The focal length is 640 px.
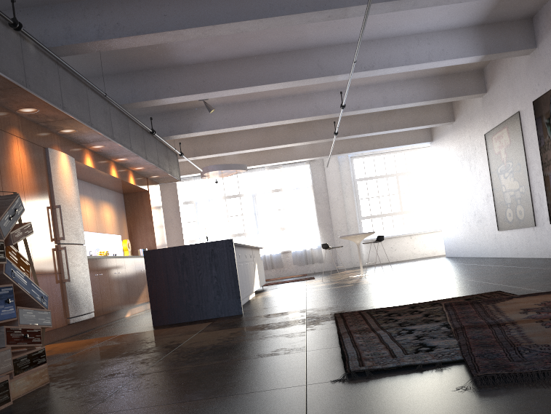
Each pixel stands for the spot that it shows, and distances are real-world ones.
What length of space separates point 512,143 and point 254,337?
8.52 metres

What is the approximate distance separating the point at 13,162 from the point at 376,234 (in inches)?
629

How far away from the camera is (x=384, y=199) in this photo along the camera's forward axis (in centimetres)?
2206

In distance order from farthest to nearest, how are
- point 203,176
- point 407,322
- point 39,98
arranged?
point 203,176, point 39,98, point 407,322

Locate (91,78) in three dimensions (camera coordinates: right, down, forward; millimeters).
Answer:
(-2997, -2088, 10789)

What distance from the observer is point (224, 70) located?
35.1 ft

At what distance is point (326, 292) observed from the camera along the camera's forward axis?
402 inches

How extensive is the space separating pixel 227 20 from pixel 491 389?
6.22m

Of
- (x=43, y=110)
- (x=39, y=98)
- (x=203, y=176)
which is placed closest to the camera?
(x=39, y=98)

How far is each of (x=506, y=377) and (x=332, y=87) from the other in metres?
11.2

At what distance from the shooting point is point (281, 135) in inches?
647

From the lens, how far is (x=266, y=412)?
8.70 ft

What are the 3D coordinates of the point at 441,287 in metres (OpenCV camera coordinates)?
(2.09, 1.00, 7.95)

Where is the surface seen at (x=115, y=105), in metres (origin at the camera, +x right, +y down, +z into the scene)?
(-2.48, -1.57, 10.24)

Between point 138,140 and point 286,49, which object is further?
point 138,140

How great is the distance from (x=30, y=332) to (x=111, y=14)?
471 cm

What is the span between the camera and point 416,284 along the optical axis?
8982 millimetres

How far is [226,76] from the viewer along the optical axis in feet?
35.1

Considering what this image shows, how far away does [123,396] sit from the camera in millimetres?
3492

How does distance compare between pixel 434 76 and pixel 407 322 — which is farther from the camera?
pixel 434 76

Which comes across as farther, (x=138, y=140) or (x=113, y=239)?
(x=113, y=239)

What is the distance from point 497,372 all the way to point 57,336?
6569mm

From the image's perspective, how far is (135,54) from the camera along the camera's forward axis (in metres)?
9.97
